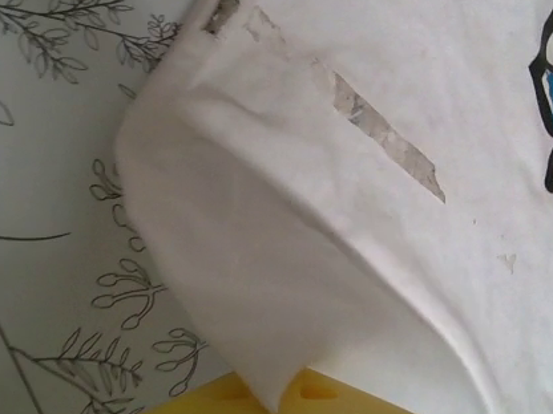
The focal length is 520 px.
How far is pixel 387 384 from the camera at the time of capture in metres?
0.181

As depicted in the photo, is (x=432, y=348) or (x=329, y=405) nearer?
(x=329, y=405)

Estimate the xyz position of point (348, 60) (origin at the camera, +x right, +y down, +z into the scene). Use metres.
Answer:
(0.023, -0.048, 0.168)

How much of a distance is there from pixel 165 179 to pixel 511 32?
16.9cm

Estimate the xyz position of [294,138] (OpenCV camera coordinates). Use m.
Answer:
(0.005, -0.020, 0.154)

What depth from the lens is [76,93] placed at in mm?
122

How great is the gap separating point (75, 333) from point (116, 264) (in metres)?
0.019

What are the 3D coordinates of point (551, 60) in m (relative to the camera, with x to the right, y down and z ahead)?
(0.126, -0.068, 0.239)

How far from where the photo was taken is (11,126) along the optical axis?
4.49 inches

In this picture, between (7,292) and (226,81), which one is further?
(226,81)

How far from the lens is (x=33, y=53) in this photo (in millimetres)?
116

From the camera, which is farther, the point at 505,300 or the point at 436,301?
the point at 505,300

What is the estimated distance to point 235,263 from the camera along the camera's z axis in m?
0.145

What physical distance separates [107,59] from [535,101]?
191 millimetres

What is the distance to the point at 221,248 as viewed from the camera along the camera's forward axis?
0.143m

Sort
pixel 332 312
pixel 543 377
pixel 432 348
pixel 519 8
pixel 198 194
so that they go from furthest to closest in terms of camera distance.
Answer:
pixel 543 377 > pixel 519 8 > pixel 432 348 > pixel 332 312 > pixel 198 194

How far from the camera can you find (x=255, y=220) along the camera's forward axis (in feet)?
0.485

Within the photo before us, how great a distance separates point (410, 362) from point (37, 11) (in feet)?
0.527

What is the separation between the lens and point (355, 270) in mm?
170

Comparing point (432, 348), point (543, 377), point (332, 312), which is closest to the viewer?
point (332, 312)

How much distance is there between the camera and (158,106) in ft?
0.433

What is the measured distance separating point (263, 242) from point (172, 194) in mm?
31

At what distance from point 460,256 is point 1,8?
175 mm
